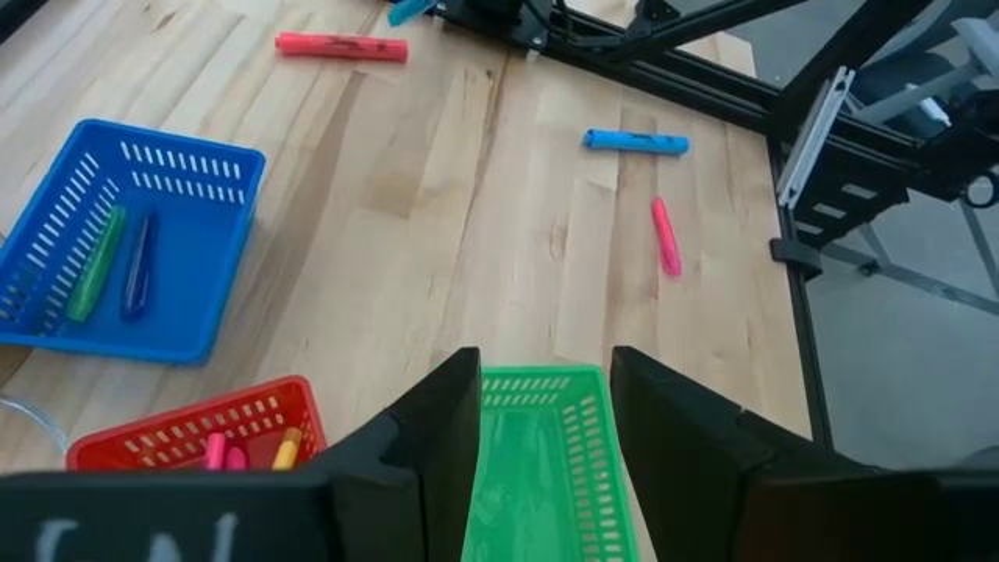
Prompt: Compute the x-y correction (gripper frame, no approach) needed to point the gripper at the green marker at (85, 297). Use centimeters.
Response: 27.7 centimeters left; 6.0 centimeters down.

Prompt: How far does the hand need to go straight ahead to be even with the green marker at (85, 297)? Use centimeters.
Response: 19.8 centimeters.

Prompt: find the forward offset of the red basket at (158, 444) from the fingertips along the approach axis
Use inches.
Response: 5.1 inches.

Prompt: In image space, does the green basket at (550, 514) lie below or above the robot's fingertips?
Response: Below.

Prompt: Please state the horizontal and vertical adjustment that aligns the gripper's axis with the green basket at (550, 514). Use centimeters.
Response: 2.1 centimeters right; 20.7 centimeters down.

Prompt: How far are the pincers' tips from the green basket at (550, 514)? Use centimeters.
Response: 27.0 centimeters.

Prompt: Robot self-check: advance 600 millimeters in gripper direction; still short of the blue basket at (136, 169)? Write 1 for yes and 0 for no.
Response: 0

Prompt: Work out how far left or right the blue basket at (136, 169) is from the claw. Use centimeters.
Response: 27.1 centimeters left.

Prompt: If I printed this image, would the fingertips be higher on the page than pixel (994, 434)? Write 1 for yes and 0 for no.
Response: 1.

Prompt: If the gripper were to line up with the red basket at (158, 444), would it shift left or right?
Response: Left.

